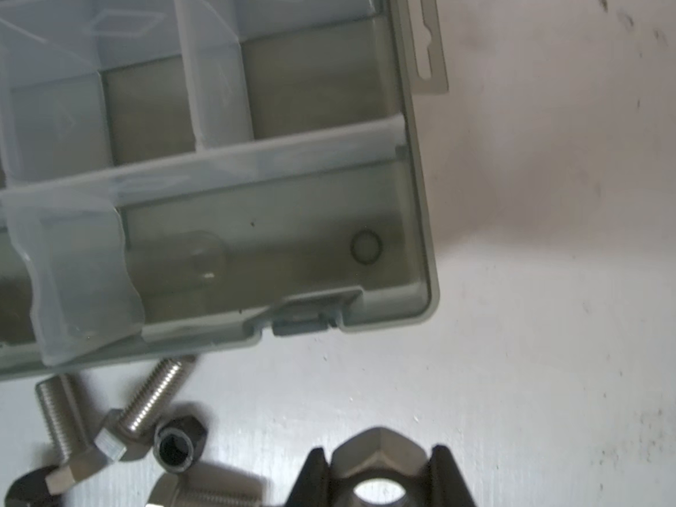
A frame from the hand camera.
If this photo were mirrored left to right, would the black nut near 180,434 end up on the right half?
yes
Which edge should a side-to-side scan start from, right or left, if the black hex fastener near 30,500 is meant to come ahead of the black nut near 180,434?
left
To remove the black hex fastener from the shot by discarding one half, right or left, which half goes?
left
